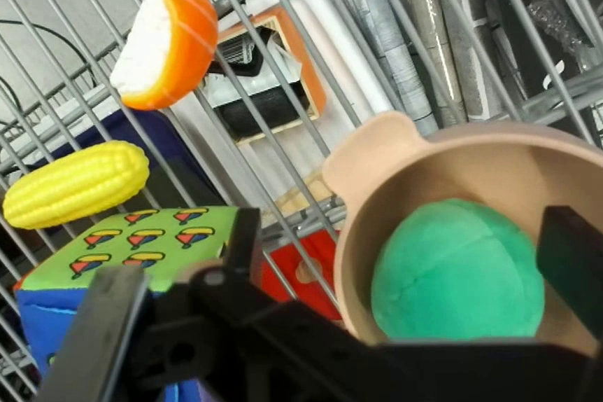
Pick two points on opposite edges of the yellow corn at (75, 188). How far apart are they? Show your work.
Real span: about 3.1 cm
Edge pixels: (64, 156), (86, 216)
Span in the image = sqrt((86 - 64)^2 + (216 - 156)^2) = 64 px
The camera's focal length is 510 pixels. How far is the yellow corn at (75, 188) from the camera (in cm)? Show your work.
Depth = focal length * real span / span in the image = 510 * 3.1 / 64 = 24.7 cm
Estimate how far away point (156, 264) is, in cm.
20.7
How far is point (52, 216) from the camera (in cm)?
25.5
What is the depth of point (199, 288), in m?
0.109
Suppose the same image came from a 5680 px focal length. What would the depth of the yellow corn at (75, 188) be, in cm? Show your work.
Depth = focal length * real span / span in the image = 5680 * 3.1 / 64 = 275.1 cm
